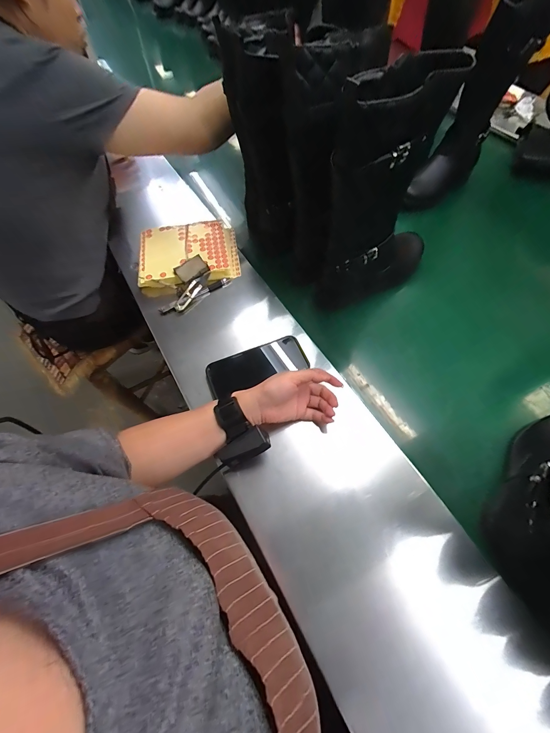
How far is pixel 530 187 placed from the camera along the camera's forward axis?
2.608 ft

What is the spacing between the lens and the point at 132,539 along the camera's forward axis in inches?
8.82

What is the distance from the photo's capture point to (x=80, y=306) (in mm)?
684

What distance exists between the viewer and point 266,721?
0.182 metres

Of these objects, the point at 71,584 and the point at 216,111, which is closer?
the point at 71,584

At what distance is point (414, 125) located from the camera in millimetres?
355

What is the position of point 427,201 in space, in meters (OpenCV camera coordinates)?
(0.384, -0.415, 0.760)

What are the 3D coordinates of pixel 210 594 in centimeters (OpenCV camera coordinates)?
(-4.5, 16.0, 21.2)

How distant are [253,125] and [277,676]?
0.753 metres

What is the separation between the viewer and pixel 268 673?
193 millimetres

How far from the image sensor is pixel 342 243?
0.522 metres

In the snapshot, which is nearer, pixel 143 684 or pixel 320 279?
pixel 143 684

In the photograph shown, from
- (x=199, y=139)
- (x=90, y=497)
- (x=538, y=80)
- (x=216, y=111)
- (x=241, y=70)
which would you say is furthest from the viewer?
(x=538, y=80)

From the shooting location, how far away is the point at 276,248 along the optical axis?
635 mm

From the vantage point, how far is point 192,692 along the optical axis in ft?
0.546

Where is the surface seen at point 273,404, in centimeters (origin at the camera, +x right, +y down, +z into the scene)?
(-0.3, 5.5, 43.4)

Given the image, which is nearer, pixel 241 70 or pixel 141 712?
pixel 141 712

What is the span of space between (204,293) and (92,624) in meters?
0.533

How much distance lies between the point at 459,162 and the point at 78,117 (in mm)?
793

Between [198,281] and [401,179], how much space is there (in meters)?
0.387

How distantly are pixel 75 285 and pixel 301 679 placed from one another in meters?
0.744

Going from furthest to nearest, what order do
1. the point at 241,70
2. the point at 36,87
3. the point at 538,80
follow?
1. the point at 538,80
2. the point at 241,70
3. the point at 36,87
